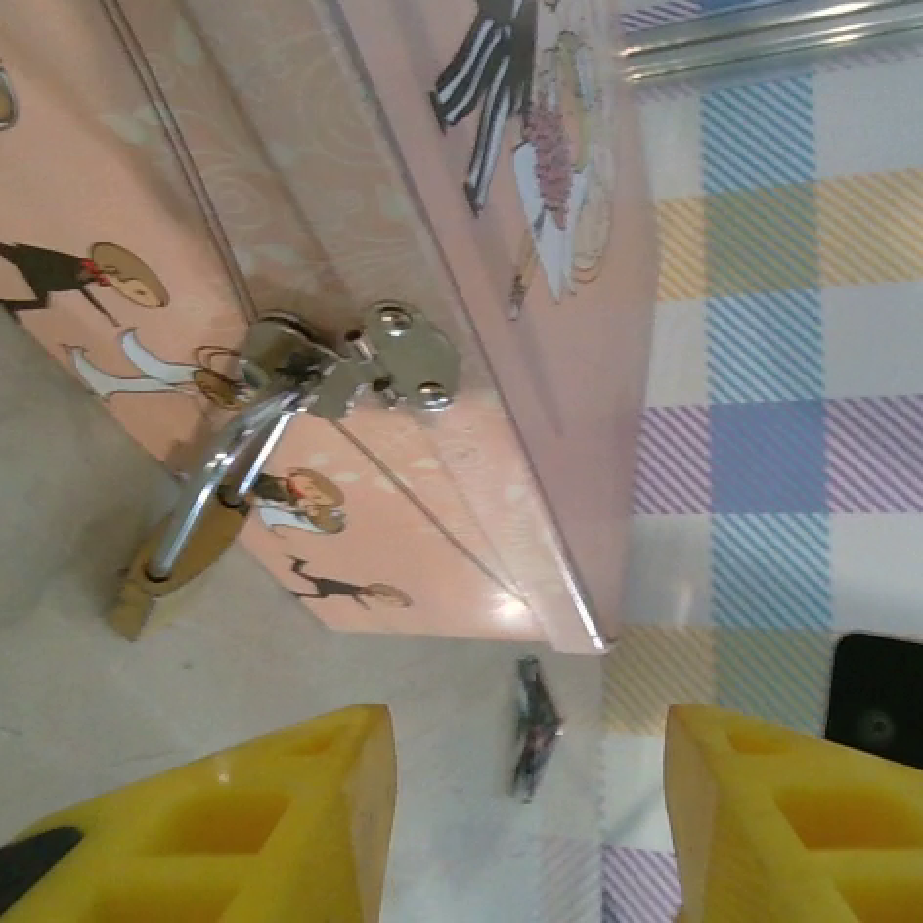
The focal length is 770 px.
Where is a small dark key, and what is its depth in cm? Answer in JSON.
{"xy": [532, 718], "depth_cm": 38.5}
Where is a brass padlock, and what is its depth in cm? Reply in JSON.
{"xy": [163, 573], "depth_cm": 13.8}
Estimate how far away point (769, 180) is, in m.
0.620
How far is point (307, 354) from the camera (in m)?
0.122
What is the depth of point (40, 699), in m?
0.140
